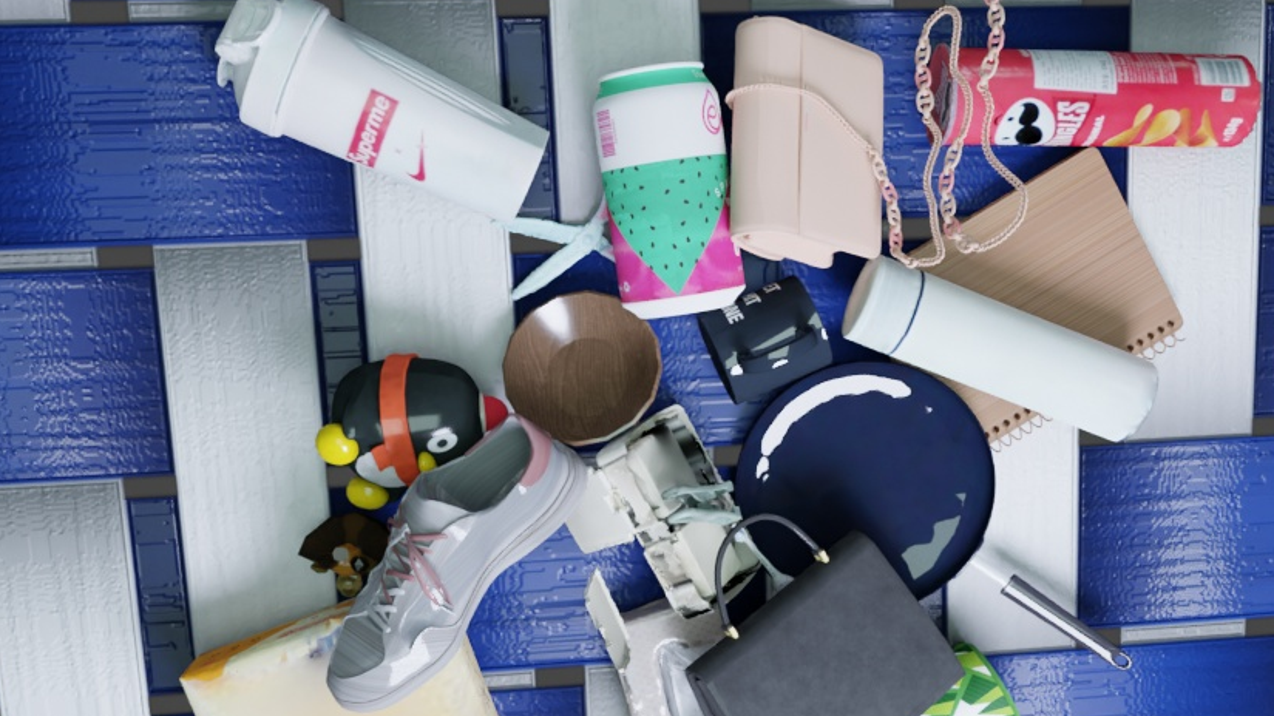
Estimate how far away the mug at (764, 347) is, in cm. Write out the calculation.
Edge pixels: (714, 365), (819, 315)
Physical size across the line of sight ≈ 8.4 cm
Size in pixels = √((819 - 714)² + (365 - 315)²) = 116 px
Focal length ≈ 1420 px
Distance = focal length × physical size / size in pixels = 1420 × 8.4 / 116 = 102.8 cm
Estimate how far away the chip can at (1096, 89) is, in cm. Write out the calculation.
Edge pixels: (934, 91), (1261, 103)
Physical size across the line of sight ≈ 24.0 cm
Size in pixels = √((1261 - 934)² + (103 - 91)²) = 327 px
Distance = focal length × physical size / size in pixels = 1420 × 24.0 / 327 = 104.2 cm
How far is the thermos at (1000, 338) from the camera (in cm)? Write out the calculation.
Edge pixels: (851, 292), (1149, 410)
Physical size across the line of sight ≈ 23.6 cm
Size in pixels = √((1149 - 851)² + (410 - 292)²) = 321 px
Distance = focal length × physical size / size in pixels = 1420 × 23.6 / 321 = 104.4 cm
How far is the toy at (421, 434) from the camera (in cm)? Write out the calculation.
Edge pixels: (351, 504), (505, 402)
Physical size across the line of sight ≈ 13.1 cm
Size in pixels = √((505 - 351)² + (504 - 402)²) = 185 px
Distance = focal length × physical size / size in pixels = 1420 × 13.1 / 185 = 100.6 cm
